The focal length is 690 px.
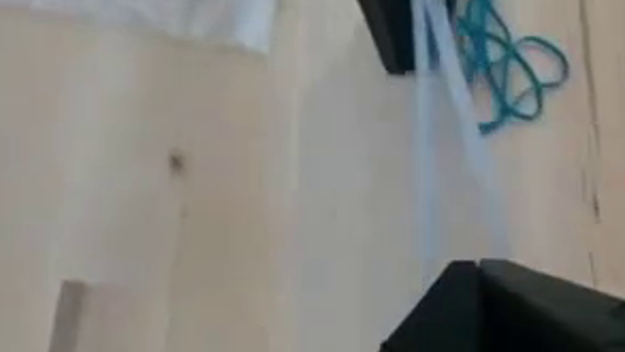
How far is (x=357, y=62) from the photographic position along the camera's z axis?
364 mm

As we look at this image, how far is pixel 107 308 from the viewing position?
0.303 m

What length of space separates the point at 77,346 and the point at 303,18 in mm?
191

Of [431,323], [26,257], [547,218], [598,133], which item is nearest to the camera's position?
[431,323]

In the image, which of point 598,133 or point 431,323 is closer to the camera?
point 431,323

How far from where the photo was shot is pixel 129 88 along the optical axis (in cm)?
33.8

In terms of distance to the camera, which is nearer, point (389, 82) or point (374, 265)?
point (374, 265)

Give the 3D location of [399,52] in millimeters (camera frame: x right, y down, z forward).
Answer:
(16, -22, 124)

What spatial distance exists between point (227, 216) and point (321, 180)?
48 mm

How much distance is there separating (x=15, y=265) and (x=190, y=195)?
2.96 inches

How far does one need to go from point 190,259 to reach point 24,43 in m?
0.127

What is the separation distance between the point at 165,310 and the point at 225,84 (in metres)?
0.112

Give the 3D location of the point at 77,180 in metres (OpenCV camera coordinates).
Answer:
(-0.101, 0.002, 0.319)

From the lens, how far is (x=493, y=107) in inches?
14.52

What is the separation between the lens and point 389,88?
0.362 m

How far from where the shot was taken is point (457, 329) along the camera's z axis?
3.00 inches

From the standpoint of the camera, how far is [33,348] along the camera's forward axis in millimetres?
293

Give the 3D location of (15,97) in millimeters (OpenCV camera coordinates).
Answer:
(-130, -35, 328)

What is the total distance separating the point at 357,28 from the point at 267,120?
0.243 ft

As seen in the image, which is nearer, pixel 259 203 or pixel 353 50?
pixel 259 203

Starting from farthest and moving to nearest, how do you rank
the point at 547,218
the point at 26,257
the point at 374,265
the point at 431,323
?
1. the point at 547,218
2. the point at 374,265
3. the point at 26,257
4. the point at 431,323

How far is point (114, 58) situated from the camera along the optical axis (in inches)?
13.50

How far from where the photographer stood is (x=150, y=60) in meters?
0.345
